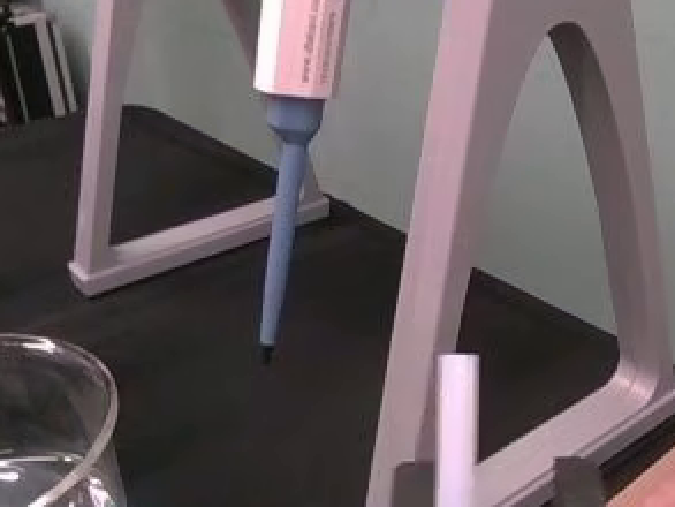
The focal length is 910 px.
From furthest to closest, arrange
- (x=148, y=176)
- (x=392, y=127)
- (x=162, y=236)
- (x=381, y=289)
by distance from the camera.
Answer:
(x=392, y=127) > (x=148, y=176) > (x=162, y=236) > (x=381, y=289)

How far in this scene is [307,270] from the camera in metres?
0.545

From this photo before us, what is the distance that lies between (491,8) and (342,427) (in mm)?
221

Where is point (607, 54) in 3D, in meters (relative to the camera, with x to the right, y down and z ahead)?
(0.091, -0.067, 0.295)

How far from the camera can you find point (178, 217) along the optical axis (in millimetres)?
631

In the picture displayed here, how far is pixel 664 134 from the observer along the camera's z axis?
71.4 cm

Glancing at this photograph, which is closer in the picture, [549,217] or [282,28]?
[282,28]

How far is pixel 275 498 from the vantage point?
0.381 meters

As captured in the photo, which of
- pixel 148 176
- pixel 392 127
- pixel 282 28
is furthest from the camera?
pixel 392 127

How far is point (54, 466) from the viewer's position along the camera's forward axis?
279mm

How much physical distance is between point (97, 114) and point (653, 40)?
0.433 m

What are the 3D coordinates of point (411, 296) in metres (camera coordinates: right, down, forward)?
(0.025, 0.014, 0.301)

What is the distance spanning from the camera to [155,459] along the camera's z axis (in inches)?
16.18

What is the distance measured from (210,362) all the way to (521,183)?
469 mm

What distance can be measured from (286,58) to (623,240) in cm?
14.9

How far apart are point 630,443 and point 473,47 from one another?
8.05 inches

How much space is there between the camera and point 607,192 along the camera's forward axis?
0.341 metres

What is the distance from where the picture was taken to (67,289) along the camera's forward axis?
54.8 cm

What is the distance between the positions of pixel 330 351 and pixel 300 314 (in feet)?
0.129

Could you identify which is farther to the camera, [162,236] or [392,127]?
[392,127]

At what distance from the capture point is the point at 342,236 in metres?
0.577

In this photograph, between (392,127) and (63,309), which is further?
(392,127)

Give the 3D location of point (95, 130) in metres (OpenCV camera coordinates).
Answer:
(-0.130, -0.068, 0.508)
